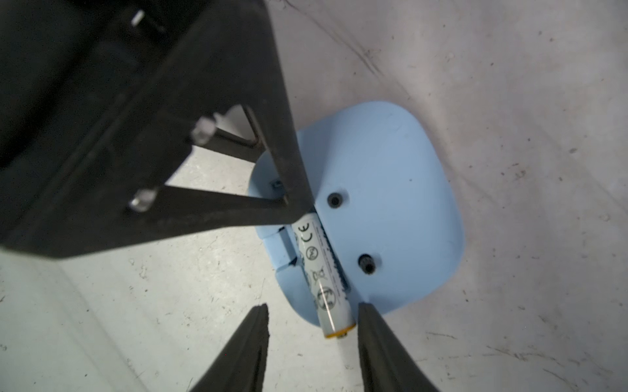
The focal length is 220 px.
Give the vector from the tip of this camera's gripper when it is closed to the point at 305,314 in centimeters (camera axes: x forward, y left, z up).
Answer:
(0.6, 0.3, -0.2)

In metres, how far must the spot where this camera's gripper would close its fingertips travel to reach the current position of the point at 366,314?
0.024

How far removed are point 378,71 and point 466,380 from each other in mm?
187

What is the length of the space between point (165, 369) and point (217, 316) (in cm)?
4.9

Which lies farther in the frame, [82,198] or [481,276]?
[481,276]

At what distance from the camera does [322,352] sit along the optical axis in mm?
141

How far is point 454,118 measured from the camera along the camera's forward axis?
135 mm

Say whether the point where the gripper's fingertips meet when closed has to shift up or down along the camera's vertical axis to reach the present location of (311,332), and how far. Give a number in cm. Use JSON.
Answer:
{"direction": "down", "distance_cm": 3.3}

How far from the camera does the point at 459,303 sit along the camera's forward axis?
13.6cm

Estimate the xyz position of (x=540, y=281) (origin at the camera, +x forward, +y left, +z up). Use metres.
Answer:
(0.134, -0.140, -0.051)

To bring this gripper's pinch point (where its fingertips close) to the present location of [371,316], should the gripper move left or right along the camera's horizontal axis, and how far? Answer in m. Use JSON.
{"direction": "right", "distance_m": 0.023}

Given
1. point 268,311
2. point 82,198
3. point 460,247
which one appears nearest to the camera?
point 82,198

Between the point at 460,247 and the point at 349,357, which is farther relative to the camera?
the point at 349,357

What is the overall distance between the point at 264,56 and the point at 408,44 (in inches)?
5.11

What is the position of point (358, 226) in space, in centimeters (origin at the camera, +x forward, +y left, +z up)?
(9.9, -2.2, -1.5)

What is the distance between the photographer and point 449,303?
0.448 ft

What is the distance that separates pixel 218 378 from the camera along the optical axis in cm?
6.0

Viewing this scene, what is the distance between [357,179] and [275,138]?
0.161ft

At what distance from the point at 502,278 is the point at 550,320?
0.037 metres

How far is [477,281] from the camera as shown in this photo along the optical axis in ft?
0.445

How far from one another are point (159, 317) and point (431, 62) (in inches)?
9.08

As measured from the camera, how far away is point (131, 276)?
0.146 meters

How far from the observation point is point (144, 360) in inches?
5.76

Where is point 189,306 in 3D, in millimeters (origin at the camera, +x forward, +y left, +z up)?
(144, 79, -70)

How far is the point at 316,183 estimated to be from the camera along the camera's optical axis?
10.0 cm

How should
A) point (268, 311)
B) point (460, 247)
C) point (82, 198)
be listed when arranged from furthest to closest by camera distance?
point (268, 311), point (460, 247), point (82, 198)

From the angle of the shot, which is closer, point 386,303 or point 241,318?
point 386,303
